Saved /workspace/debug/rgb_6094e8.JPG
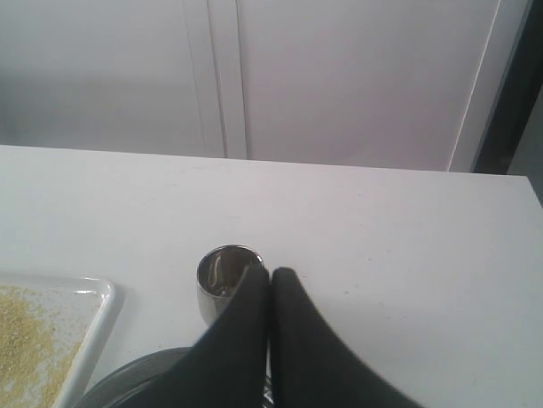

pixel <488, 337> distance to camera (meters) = 0.474
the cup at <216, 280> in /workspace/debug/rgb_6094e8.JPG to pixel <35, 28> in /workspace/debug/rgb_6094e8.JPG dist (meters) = 0.995
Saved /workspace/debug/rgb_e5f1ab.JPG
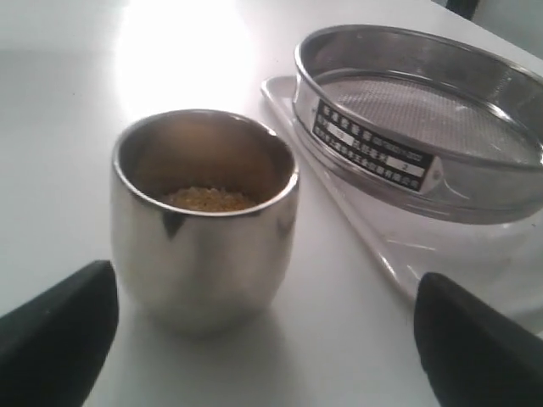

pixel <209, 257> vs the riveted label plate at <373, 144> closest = pixel <209, 257>
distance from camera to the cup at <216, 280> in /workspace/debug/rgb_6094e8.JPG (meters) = 0.485
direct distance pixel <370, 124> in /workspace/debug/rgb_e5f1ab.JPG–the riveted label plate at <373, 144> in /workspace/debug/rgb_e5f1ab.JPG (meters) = 0.012
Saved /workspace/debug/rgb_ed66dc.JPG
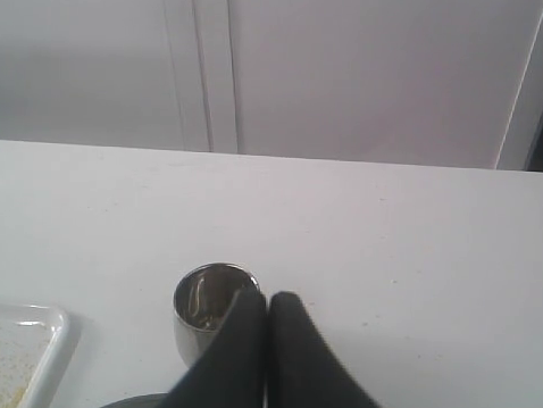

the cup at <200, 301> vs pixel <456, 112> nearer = cup at <200, 301>
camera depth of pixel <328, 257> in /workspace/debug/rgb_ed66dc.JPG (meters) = 0.586
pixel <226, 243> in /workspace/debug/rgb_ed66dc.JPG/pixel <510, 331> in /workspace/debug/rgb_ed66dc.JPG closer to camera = pixel <510, 331> in /workspace/debug/rgb_ed66dc.JPG
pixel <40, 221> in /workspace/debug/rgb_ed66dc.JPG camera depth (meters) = 0.647
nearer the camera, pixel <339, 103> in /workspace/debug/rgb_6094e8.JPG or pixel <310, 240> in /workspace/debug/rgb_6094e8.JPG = pixel <310, 240> in /workspace/debug/rgb_6094e8.JPG
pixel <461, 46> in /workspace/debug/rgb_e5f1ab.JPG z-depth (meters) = 0.378
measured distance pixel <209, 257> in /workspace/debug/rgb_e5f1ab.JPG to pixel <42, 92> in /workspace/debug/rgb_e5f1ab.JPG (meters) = 0.250
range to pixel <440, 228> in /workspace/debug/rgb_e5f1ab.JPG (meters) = 0.266
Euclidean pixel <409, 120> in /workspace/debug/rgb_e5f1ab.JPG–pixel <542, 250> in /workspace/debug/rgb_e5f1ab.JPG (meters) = 0.153
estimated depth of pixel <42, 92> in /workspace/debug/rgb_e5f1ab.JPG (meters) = 0.319
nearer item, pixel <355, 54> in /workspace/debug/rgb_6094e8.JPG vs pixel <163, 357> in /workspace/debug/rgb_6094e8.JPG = pixel <163, 357> in /workspace/debug/rgb_6094e8.JPG
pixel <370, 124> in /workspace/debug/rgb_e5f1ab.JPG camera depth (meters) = 0.239
